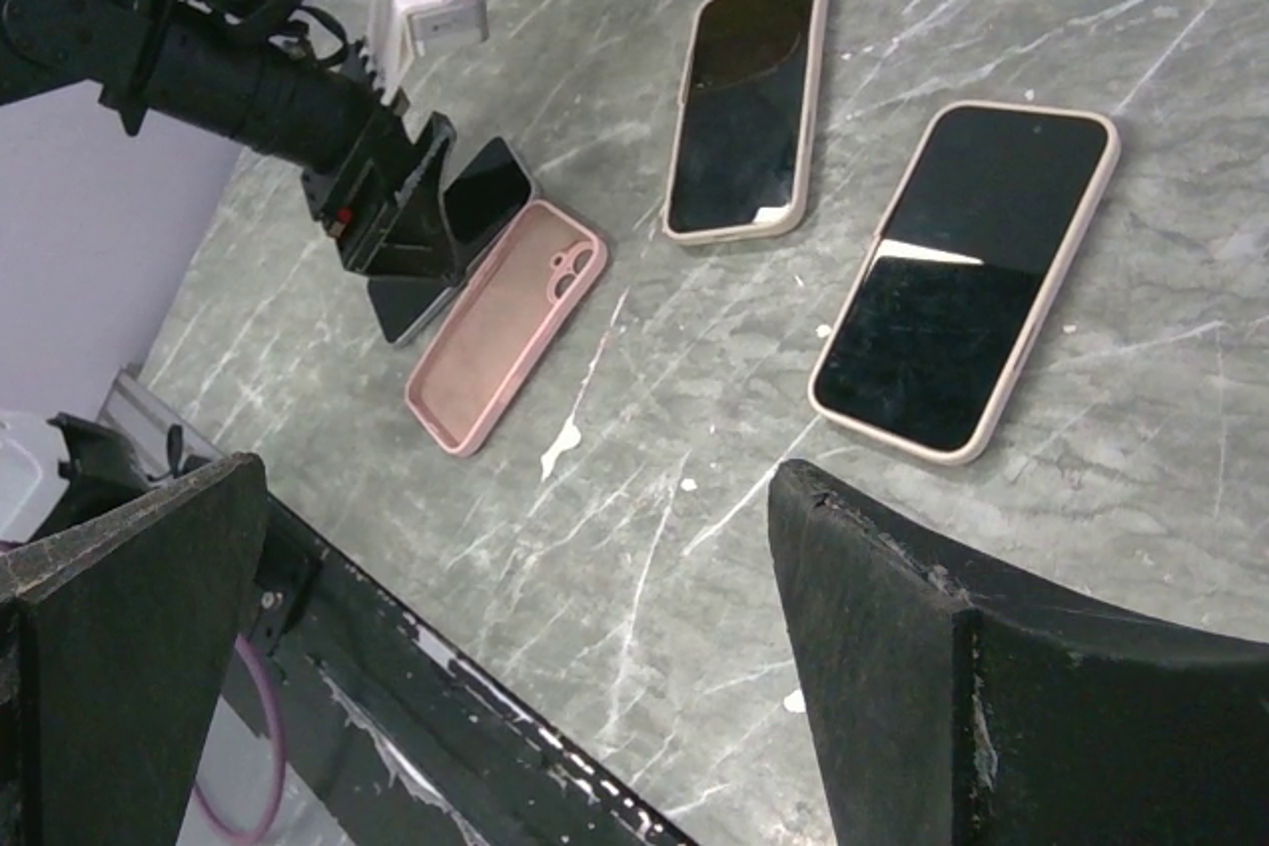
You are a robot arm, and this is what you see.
Give the depth of the cream phone case at [854, 425] relative to the camera. Use metres. Round it.
About 0.36 m
How long is the pink phone case at [543, 266], in metres? Round it.
About 0.16 m
Looking at this photo, what's the depth of the pink phone case at [543, 266], in metres? Round it.
About 0.52 m
